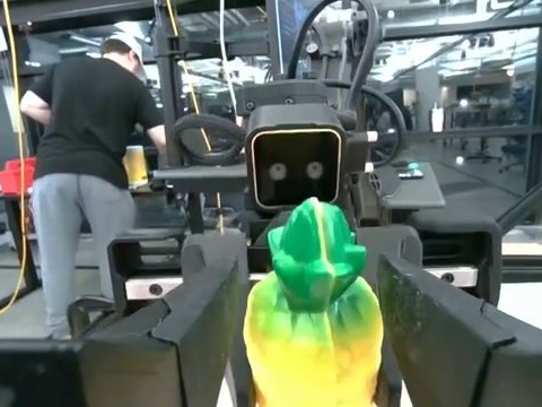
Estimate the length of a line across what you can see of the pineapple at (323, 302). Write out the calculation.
True size ≈ 3.5 cm
Edge pixels: (247, 302), (378, 302)
Size in pixels = 378 - 247 = 131 px
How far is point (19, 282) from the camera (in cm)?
252.8
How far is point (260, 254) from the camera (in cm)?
17.1
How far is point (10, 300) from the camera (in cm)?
243.1
